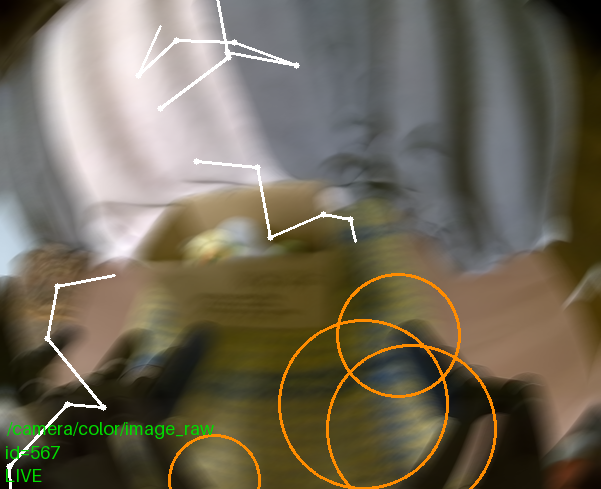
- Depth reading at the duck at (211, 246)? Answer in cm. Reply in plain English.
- Somewhere near 32.9 cm.
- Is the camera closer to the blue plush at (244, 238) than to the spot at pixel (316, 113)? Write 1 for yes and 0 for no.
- 1
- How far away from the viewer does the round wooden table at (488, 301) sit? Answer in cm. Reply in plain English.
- Around 30.5 cm.
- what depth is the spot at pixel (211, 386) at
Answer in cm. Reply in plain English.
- Roughly 26.6 cm from the viewpoint.
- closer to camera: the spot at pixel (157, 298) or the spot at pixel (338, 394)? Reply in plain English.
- the spot at pixel (338, 394)
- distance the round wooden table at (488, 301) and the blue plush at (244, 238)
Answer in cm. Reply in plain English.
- About 40.4 cm apart.
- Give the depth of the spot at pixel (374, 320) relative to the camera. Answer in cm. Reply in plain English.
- Somewhere near 31.7 cm.
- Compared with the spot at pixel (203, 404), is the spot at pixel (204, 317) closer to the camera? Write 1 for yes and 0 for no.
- 0
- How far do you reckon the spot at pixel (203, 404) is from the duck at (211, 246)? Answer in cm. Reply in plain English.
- Around 22.9 cm, point to point.
